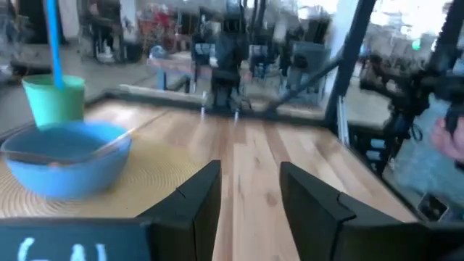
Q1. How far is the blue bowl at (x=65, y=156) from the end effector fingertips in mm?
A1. 375

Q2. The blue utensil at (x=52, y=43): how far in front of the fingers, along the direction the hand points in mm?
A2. 243

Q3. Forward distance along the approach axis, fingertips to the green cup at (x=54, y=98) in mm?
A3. 269

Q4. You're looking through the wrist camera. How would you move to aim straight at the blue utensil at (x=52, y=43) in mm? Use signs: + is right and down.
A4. -259, -61

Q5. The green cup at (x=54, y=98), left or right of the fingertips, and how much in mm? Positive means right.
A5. -296

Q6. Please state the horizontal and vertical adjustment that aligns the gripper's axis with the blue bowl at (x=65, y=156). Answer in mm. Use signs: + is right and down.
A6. -275, 105

